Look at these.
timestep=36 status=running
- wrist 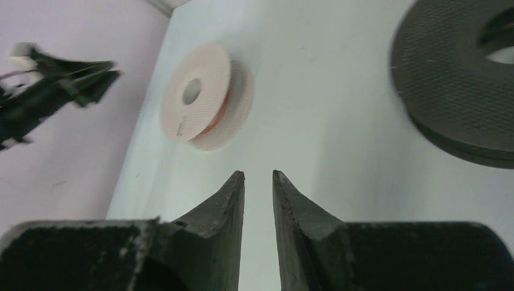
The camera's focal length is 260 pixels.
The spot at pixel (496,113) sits 0.20 m from the camera.
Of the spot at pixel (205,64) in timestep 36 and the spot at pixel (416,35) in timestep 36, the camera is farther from the spot at pixel (205,64) in timestep 36.
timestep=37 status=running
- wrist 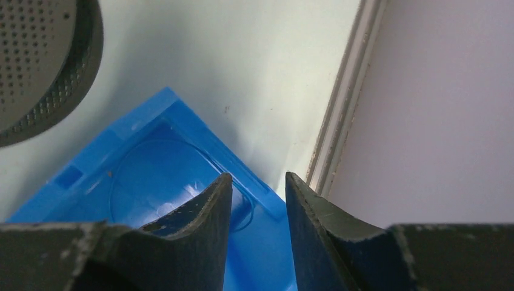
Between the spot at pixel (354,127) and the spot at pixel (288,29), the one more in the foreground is the spot at pixel (288,29).
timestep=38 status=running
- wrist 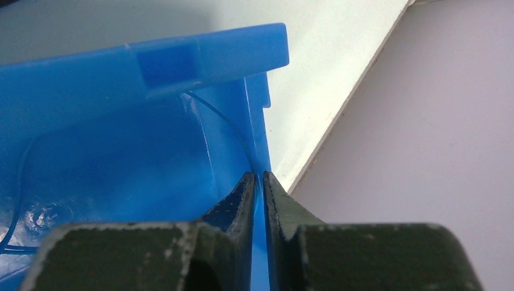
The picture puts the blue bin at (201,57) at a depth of 0.09 m.
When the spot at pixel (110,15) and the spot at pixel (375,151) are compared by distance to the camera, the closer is the spot at pixel (110,15).
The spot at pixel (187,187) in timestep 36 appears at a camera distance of 0.52 m.
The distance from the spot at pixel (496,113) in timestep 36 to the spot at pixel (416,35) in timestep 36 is 0.11 m.
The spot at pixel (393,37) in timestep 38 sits 0.33 m from the camera.
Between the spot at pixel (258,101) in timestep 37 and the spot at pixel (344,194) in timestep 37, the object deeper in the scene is the spot at pixel (344,194) in timestep 37.
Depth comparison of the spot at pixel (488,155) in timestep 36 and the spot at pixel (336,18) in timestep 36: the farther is the spot at pixel (336,18) in timestep 36.
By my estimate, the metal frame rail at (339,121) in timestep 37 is 0.31 m from the camera.
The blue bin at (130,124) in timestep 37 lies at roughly 0.14 m from the camera.
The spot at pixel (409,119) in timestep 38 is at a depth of 0.29 m.
